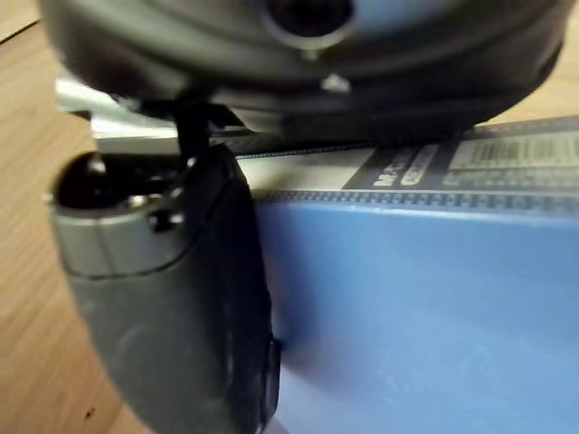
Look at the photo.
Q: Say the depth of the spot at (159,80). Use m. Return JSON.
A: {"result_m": 0.04}
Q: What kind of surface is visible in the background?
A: A light brown, wood-look surface.
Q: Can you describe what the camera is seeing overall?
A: Dark gripper parts fill the top and left of the view, close to the camera and somewhat blurry. Behind them is a large, flat blue item with a printed label strip along its edge. It rests on a light brown surface that looks like wood.
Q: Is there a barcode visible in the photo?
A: Yes, there is a barcode on a printed label near the right side.
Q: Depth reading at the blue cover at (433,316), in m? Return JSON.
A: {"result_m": 0.06}
